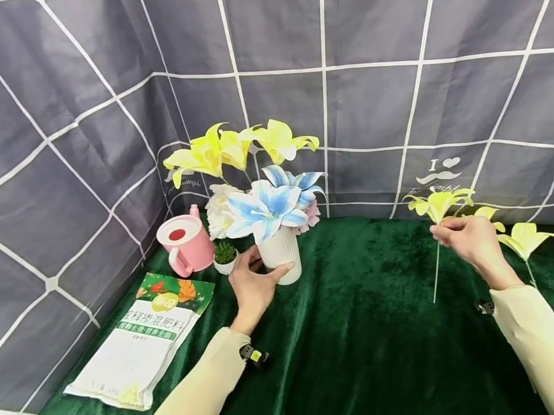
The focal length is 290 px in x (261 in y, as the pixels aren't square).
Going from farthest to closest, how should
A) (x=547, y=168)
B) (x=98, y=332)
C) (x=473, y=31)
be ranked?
(x=98, y=332) > (x=547, y=168) > (x=473, y=31)

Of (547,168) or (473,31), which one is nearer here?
(473,31)

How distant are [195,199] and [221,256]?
10.16 inches

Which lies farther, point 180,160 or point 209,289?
point 209,289

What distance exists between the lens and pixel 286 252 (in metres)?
0.53

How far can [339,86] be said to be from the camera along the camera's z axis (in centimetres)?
50.8

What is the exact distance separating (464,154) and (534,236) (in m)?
0.23

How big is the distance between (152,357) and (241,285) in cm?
20.2

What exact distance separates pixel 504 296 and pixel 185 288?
1.883ft

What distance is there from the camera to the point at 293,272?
59.4 centimetres

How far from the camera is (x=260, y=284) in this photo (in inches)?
20.04

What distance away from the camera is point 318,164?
2.023 ft

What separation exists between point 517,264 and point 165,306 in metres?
0.74

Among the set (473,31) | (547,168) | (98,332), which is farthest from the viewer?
(98,332)

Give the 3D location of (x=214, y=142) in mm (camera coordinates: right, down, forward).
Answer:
(-90, -104, 423)

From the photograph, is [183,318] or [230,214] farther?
[183,318]

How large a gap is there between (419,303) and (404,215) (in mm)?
249

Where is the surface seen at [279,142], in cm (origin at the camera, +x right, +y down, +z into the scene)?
(0.4, -11.7, 46.8)

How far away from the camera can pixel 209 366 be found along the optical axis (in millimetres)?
437

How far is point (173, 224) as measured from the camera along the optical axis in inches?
25.36

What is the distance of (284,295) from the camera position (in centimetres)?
59.5

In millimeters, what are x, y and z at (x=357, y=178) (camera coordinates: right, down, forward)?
(174, -70, 610)

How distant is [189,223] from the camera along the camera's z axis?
0.65 meters
